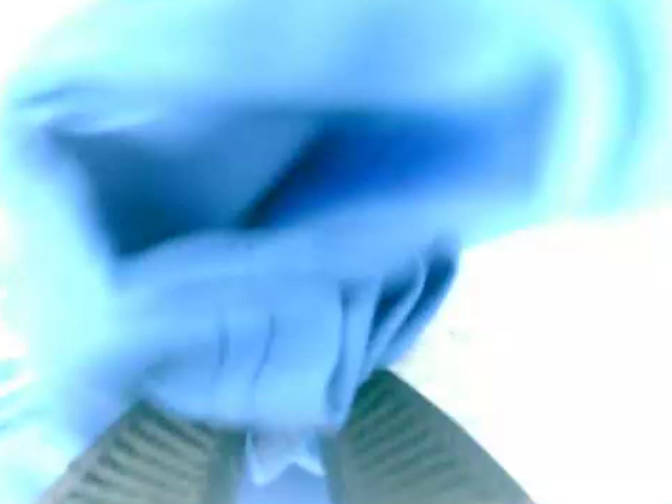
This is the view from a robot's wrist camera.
| relative depth point (514, 113) wrt point (489, 480) (mm) | 83 |
| far object point (407, 422) vs point (346, 37) | point (346, 37) |
| est. distance point (346, 37) to point (514, 113) (mm) | 49 |
| measured depth of point (144, 472) (mm) | 93 |
| depth to point (452, 143) (mm) | 172 |
